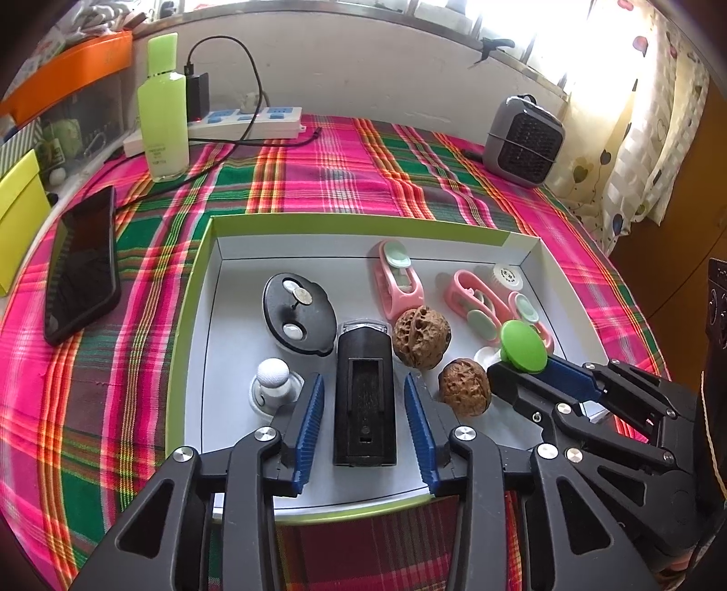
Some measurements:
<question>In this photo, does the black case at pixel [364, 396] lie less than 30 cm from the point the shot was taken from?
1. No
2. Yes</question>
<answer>2</answer>
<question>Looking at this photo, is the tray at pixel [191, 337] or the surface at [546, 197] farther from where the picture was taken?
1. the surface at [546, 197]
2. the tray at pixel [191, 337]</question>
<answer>1</answer>
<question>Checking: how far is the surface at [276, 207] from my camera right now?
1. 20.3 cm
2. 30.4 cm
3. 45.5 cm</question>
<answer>1</answer>
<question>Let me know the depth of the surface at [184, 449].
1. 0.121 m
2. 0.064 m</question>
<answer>2</answer>
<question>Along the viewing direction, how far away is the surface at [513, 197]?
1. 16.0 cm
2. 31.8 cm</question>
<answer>2</answer>
